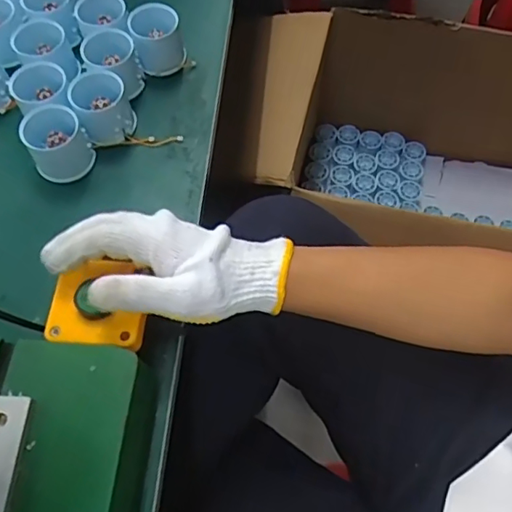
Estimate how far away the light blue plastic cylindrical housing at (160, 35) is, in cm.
57.5
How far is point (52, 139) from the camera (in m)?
0.477
